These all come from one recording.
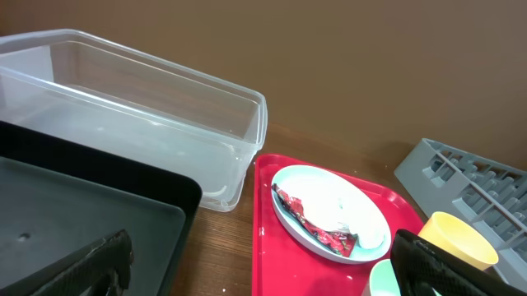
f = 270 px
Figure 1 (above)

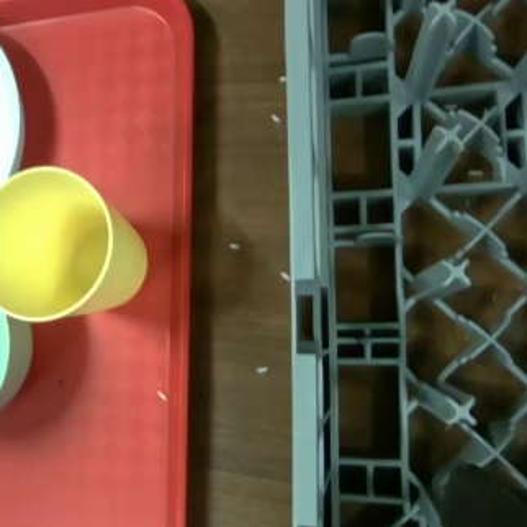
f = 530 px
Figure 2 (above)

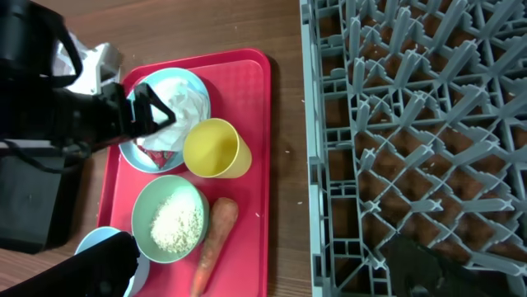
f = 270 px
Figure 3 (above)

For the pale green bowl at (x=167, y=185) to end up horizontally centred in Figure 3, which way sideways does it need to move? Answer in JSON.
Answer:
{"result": "right"}
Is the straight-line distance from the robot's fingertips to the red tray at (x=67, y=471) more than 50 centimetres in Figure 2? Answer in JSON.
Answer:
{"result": false}
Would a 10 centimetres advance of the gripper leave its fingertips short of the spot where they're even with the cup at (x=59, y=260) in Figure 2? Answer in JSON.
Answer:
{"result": true}
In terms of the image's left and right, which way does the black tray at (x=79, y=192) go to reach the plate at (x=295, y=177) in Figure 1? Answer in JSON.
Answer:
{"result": "right"}
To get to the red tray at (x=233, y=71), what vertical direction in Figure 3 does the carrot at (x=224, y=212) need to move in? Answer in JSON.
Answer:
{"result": "up"}
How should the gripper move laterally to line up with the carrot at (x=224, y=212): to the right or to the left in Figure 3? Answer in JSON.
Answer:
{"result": "left"}
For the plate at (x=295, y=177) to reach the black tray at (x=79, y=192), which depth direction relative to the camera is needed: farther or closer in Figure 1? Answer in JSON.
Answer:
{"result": "closer"}
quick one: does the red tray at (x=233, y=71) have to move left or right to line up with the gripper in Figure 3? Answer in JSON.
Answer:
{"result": "right"}
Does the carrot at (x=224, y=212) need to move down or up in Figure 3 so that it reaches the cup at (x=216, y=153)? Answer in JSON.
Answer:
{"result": "up"}
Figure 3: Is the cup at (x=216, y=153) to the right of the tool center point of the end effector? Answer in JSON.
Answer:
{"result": false}
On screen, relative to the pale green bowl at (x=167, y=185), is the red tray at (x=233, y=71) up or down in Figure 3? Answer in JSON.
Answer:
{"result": "up"}
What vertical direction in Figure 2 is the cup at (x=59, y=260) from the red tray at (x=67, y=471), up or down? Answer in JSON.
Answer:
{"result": "up"}
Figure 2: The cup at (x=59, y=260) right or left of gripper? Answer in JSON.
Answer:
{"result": "left"}
